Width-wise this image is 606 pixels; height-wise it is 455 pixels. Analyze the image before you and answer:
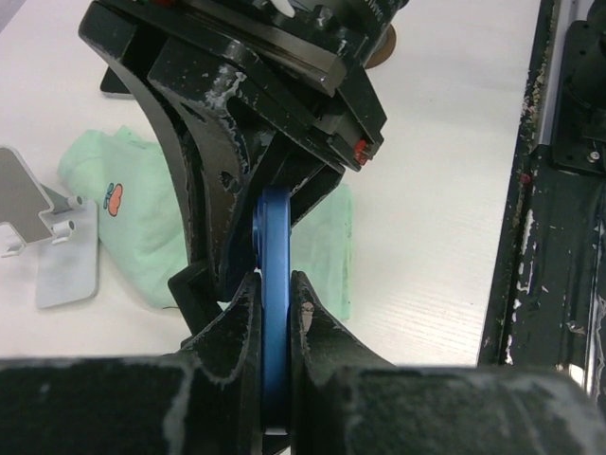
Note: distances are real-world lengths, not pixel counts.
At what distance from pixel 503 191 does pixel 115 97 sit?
0.46m

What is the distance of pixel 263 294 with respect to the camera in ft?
0.35

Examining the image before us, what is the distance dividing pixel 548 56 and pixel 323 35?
49.3cm

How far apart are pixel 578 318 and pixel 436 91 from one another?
0.880 feet

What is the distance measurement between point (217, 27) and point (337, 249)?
30.2 cm

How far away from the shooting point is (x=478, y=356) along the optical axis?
352 mm

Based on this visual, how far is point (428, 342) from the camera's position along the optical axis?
35.9cm

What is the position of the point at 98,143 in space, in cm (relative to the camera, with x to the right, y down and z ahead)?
(-22.8, -9.3, 44.3)

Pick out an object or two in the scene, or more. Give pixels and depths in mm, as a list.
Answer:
- blue phone (275, 246): 110 mm

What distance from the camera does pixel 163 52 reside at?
3.67 inches

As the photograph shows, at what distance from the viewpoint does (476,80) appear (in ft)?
1.53

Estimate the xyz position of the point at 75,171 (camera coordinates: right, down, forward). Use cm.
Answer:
(-24.8, -6.1, 43.1)

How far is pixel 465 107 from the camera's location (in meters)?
0.45

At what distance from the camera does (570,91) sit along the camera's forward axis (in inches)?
17.06

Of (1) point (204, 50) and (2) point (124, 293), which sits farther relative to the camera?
(2) point (124, 293)

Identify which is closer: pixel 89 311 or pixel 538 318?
pixel 538 318

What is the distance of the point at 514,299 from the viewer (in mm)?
368

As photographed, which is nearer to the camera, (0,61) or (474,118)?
(474,118)
